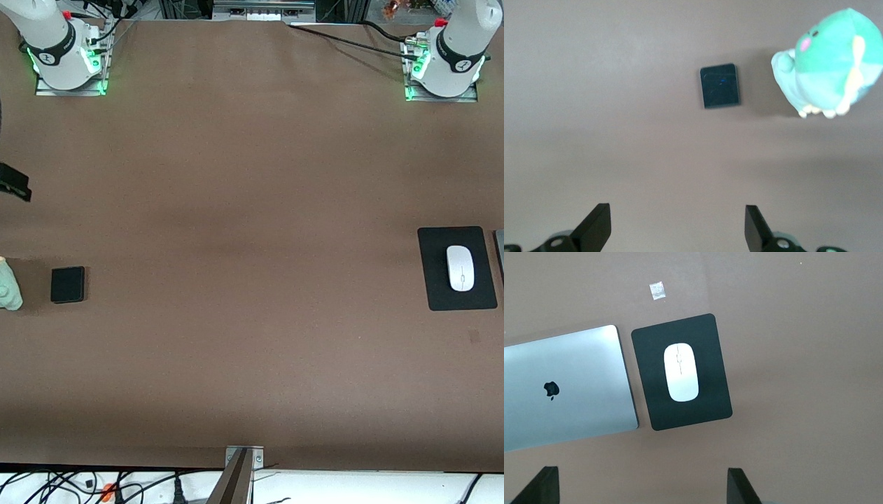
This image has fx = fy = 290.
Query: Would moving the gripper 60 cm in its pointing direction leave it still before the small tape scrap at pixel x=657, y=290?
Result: No.
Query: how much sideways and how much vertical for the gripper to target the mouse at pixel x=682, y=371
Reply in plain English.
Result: The horizontal and vertical correction to target the mouse at pixel x=682, y=371 is 4.8 cm to the right and 1.8 cm up.
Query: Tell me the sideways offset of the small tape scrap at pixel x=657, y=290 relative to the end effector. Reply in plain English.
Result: Measured left/right from the fingertips, the small tape scrap at pixel x=657, y=290 sits 0.2 cm to the right.
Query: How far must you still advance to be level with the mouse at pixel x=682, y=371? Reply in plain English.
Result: The forward distance from the fingertips along the gripper's pointing direction to the mouse at pixel x=682, y=371 is 39.2 cm.
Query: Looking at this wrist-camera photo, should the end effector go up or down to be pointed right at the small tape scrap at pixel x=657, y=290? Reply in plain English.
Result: To point straight at the small tape scrap at pixel x=657, y=290, the robot's hand shifts in its camera picture up.
